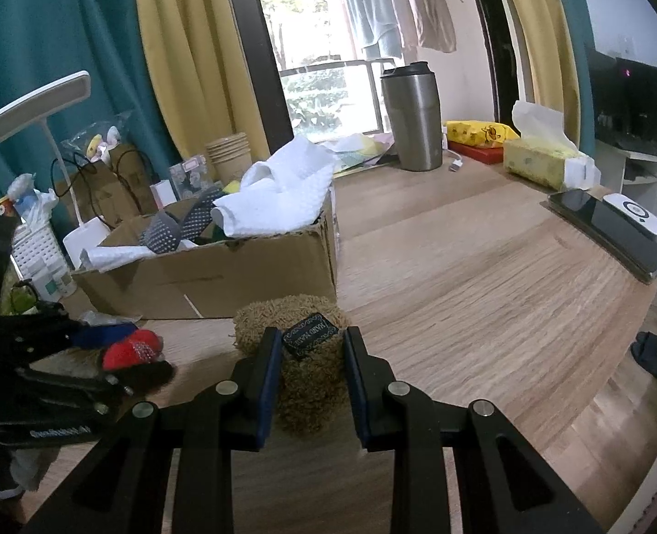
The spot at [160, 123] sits 43.2cm from the camera.
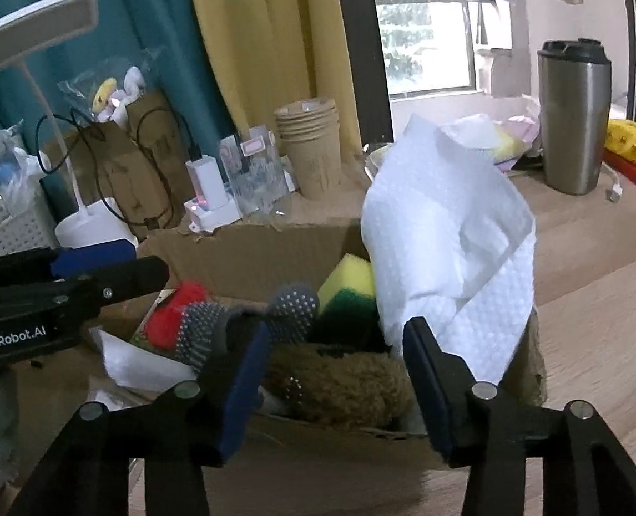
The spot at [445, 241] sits 15.0cm from the camera.
